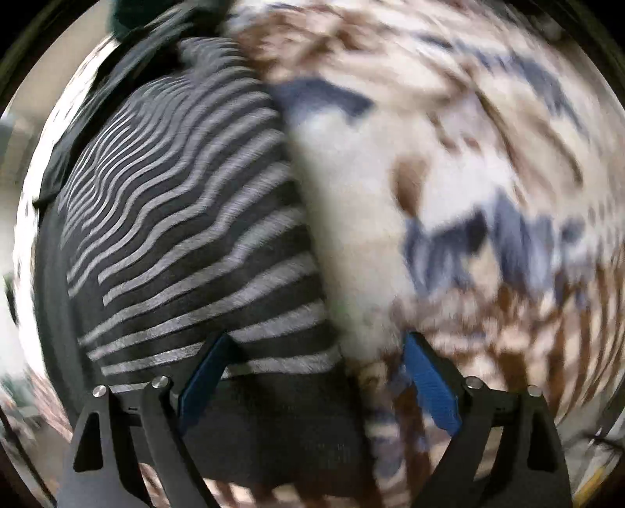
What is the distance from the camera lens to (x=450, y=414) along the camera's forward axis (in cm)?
5.6

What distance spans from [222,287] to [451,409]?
112mm

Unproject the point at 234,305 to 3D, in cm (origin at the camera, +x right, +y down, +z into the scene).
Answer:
(-3.8, 2.1, 11.0)

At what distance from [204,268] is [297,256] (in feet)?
0.167

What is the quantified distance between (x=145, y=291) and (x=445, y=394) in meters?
0.160

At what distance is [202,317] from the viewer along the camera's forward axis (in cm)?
11.2

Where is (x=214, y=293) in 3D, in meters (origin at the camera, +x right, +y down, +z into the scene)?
(-0.050, 0.015, 0.113)

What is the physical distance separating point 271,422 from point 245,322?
4.9 cm

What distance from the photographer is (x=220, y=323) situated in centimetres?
11.0

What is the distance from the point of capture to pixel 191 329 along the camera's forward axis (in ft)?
0.366

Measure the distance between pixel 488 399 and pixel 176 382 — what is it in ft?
0.357

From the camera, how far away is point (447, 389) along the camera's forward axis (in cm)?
6.4

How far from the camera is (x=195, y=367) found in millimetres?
80

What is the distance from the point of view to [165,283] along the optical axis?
4.60 inches

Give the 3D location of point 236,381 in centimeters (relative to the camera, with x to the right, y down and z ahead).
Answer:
(-3.8, 5.8, 10.3)

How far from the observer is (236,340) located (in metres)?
0.108

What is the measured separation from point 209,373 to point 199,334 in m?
0.031

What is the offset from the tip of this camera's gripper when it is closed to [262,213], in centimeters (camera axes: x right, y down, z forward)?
(-2.3, -5.8, -2.4)

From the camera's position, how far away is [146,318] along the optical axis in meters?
0.116
